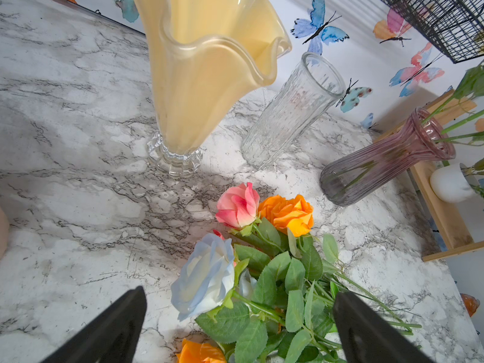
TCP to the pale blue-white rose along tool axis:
72mm
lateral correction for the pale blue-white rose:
left
